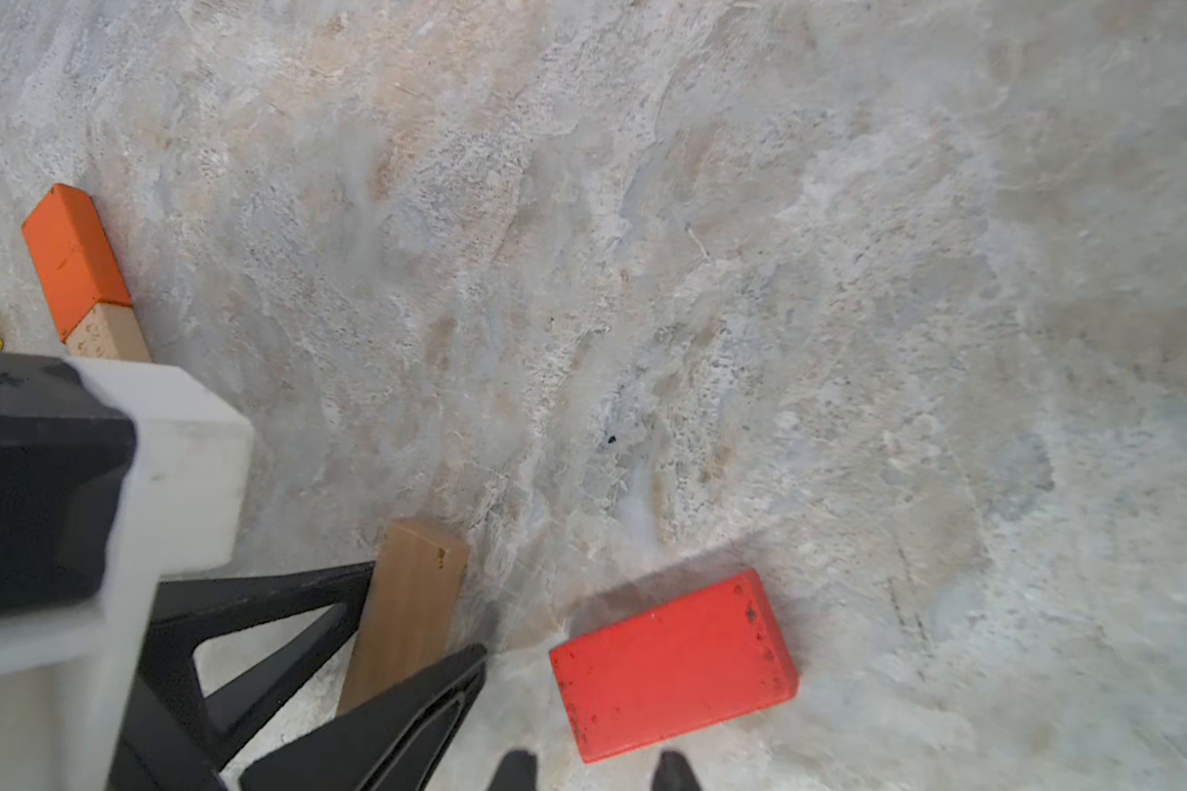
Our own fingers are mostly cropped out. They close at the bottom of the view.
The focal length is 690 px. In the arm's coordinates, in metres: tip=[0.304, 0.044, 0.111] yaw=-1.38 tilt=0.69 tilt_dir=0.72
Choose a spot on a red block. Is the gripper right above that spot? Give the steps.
Red block: at (693, 664)
Spot straight below the gripper: (733, 653)
Error right in the image ≈ -0.010 m
Error up in the image ≈ -0.004 m
Image right, in the arm's axes = (cos(yaw), sin(yaw)) = (cos(-1.38), sin(-1.38)) = (0.190, -0.982)
Image up, in the arm's axes = (-sin(yaw), cos(yaw)) = (0.982, 0.190)
Move = error right * image right + error up * image up = -0.010 * (0.190, -0.982) + (-0.004) * (0.982, 0.190) = (-0.006, 0.009) m
Target = tip + move = (0.304, 0.044) + (-0.006, 0.009) = (0.298, 0.053) m
Length of the move = sqrt((-0.006)^2 + 0.009^2) = 0.011 m
Lined up (within 0.02 m)? 0.011 < 0.02, so yes
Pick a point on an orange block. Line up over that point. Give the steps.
Orange block: at (66, 237)
Spot straight below the gripper: (733, 653)
Error right in the image ≈ -0.278 m
Error up in the image ≈ 0.133 m
Image right, in the arm's axes = (cos(yaw), sin(yaw)) = (cos(-1.38), sin(-1.38)) = (0.190, -0.982)
Image up, in the arm's axes = (-sin(yaw), cos(yaw)) = (0.982, 0.190)
Move = error right * image right + error up * image up = -0.278 * (0.190, -0.982) + 0.133 * (0.982, 0.190) = (0.078, 0.298) m
Target = tip + move = (0.304, 0.044) + (0.078, 0.298) = (0.382, 0.342) m
Length of the move = sqrt(0.078^2 + 0.298^2) = 0.308 m
Lined up before moving (within 0.02 m)? 0.308 >= 0.02, so no
